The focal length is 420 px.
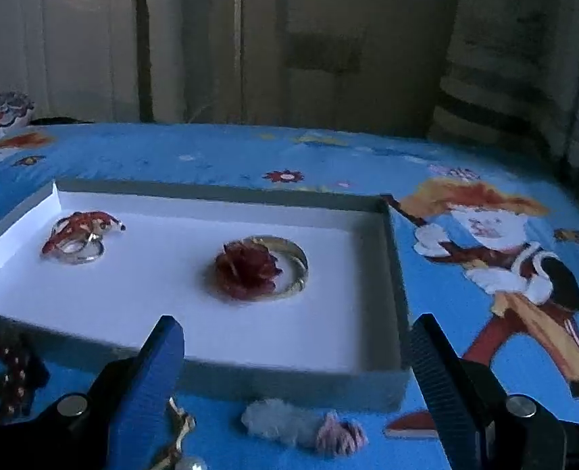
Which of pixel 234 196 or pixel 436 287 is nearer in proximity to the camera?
pixel 436 287

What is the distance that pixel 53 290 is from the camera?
0.827ft

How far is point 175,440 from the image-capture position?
165 millimetres

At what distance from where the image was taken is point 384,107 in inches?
37.77

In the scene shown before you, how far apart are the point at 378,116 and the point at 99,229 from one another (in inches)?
32.33

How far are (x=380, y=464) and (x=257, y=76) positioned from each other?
95.0cm

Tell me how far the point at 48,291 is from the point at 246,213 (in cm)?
16.2

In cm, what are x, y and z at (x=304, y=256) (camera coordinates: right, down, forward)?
(1.0, 1.4, 27.6)

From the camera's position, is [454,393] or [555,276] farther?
[555,276]

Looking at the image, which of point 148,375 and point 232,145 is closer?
point 148,375

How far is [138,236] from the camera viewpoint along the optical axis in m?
0.312

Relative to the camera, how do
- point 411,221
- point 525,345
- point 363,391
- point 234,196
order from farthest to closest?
point 411,221, point 234,196, point 525,345, point 363,391

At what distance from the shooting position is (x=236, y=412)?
0.614 ft

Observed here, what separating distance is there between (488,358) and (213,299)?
0.169 metres

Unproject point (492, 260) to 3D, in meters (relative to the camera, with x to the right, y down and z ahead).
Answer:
(0.158, 0.021, 0.299)

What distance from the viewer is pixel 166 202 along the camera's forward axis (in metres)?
0.332

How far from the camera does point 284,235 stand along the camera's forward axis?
31.8cm

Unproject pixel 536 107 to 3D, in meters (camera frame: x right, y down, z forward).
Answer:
(0.411, -0.210, 0.582)

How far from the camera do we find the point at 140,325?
0.765 ft

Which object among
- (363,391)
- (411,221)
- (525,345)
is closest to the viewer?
(363,391)

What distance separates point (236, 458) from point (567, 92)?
52.9cm

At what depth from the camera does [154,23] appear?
88.9cm

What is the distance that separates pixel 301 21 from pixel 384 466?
949mm
